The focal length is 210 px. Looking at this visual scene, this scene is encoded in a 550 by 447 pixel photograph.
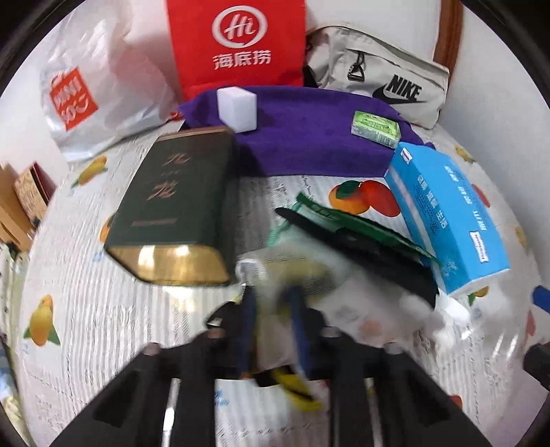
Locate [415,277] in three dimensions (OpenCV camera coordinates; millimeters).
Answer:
(98, 26, 118)

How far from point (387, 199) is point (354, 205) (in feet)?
0.15

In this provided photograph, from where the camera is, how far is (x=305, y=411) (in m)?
0.10

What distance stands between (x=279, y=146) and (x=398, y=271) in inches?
5.86

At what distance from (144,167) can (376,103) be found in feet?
1.27

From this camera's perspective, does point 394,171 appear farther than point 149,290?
Yes

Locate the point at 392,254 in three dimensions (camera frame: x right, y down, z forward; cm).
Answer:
(8.2, 1.1, 12.7)

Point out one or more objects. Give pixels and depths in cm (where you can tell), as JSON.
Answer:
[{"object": "clear bag", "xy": [303, 275]}, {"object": "dark green tin", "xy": [175, 203], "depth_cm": 11.2}]

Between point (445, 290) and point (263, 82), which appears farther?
point (263, 82)

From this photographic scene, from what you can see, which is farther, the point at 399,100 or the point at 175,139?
the point at 399,100

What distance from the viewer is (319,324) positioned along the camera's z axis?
87mm

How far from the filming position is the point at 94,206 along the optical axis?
0.646 feet

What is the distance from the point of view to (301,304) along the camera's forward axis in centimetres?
10.1

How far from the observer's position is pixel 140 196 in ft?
0.38

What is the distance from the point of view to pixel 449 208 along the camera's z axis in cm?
12.4

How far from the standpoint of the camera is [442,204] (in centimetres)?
12.8

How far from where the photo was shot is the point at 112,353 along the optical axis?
114 mm

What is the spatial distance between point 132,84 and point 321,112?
1.015 ft
